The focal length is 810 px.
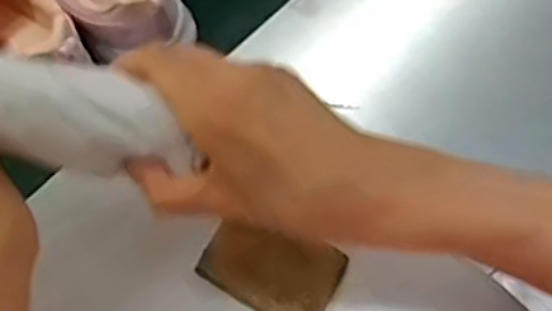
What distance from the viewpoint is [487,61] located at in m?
0.608

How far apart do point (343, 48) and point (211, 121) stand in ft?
0.881

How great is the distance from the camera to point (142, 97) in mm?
364

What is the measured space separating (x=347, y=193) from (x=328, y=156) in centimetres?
1.8

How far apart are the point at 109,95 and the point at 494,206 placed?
0.583ft

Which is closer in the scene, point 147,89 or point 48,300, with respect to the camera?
point 147,89

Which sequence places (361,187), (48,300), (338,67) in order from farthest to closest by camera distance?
1. (338,67)
2. (48,300)
3. (361,187)

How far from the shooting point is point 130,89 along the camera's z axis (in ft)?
1.194

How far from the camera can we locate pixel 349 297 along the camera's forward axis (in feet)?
1.484

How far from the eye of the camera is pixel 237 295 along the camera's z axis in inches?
17.64

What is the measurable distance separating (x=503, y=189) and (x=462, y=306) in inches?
4.55

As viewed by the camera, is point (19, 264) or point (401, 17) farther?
point (401, 17)

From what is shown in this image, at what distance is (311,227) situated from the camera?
0.350 meters

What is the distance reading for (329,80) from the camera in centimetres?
59.0

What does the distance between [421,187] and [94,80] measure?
6.02 inches

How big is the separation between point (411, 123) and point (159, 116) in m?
0.270

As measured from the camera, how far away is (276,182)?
0.347 metres

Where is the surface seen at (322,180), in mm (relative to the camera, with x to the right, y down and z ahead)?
(20, 11, 349)

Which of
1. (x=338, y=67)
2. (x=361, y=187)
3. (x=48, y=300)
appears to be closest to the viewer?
(x=361, y=187)

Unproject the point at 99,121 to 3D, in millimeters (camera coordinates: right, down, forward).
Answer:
(-79, -15, 360)

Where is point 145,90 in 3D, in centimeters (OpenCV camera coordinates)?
(-5.9, -2.9, 36.5)

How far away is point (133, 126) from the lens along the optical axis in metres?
0.362

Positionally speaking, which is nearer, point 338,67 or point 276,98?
point 276,98
